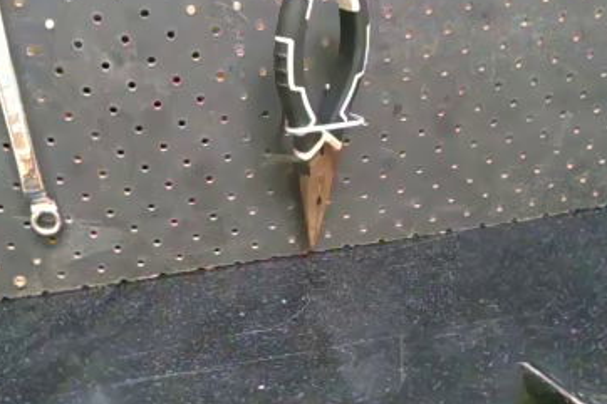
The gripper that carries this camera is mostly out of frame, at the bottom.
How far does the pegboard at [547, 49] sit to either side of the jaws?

18.2 cm right

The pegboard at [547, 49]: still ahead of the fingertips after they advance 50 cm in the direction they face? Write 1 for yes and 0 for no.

0

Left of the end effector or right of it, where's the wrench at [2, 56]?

left

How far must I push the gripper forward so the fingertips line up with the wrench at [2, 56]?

roughly 21.4 cm

